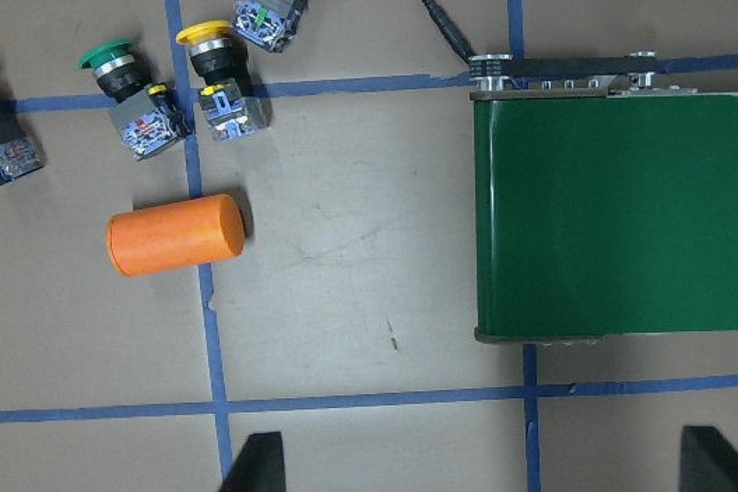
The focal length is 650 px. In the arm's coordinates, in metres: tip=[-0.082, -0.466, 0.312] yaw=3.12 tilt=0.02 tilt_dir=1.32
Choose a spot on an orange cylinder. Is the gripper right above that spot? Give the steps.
Orange cylinder: pixel (196, 231)
Spot straight below the gripper: (447, 234)
Offset right in the image: about -0.169 m
Offset up in the image: about 0.012 m
Image right, in the arm's axes = (cos(yaw), sin(yaw)) = (cos(3.12), sin(3.12)) = (-1.000, 0.022)
Image up, in the arm's axes = (-sin(yaw), cos(yaw)) = (-0.022, -1.000)
Move = offset right * image right + offset up * image up = -0.169 * (-1.000, 0.022) + 0.012 * (-0.022, -1.000) = (0.169, -0.016) m
Goal = tip + move = (-0.082, -0.466) + (0.169, -0.016) = (0.087, -0.482) m
Length of the move = sqrt(0.169^2 + (-0.016)^2) = 0.170 m
Lined up (within 0.02 m)? 0.170 >= 0.02, so no
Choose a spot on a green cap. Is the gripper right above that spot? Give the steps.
Green cap: pixel (112, 49)
Spot straight below the gripper: (447, 234)
Offset right in the image: about -0.221 m
Offset up in the image: about 0.134 m
Image right, in the arm's axes = (cos(yaw), sin(yaw)) = (cos(3.12), sin(3.12)) = (-1.000, 0.022)
Image up, in the arm's axes = (-sin(yaw), cos(yaw)) = (-0.022, -1.000)
Move = offset right * image right + offset up * image up = -0.221 * (-1.000, 0.022) + 0.134 * (-0.022, -1.000) = (0.218, -0.139) m
Goal = tip + move = (-0.082, -0.466) + (0.218, -0.139) = (0.136, -0.605) m
Length of the move = sqrt(0.218^2 + (-0.139)^2) = 0.259 m
Lined up (within 0.02 m)? 0.259 >= 0.02, so no
